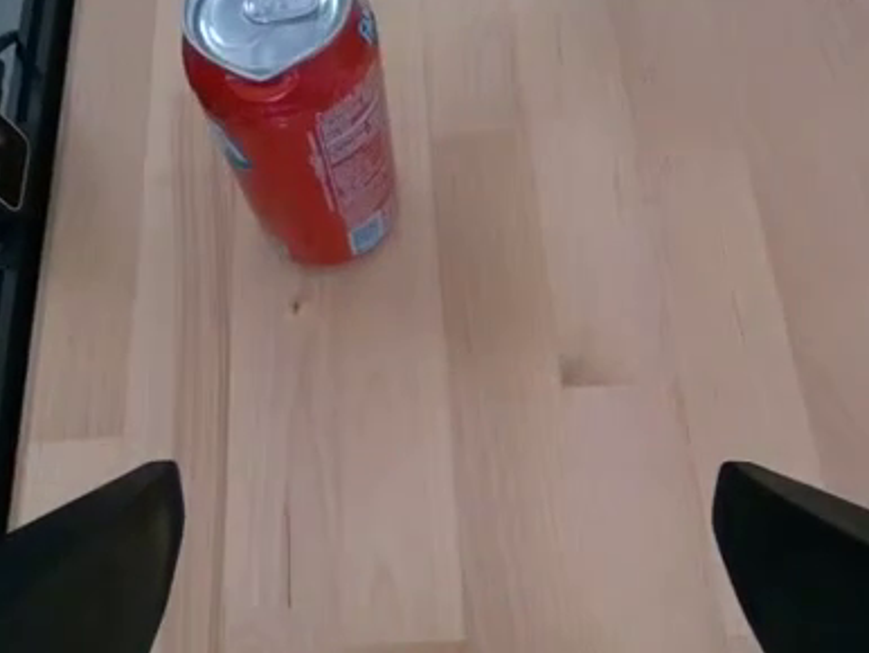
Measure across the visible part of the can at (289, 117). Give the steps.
Physical size ≈ 5.9 cm
Edges: (213, 127), (385, 106)
Apparent size = sqrt((385 - 213)^2 + (127 - 106)^2) = 173 px
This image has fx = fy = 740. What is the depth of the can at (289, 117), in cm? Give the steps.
Distance = focal length * physical size / apparent size = 740 * 5.9 / 173 = 25.2 cm
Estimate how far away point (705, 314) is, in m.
0.31
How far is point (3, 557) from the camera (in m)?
0.07
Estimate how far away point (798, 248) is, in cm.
31.3
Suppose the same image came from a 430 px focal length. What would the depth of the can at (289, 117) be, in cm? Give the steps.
Distance = focal length * physical size / apparent size = 430 * 5.9 / 173 = 14.7 cm
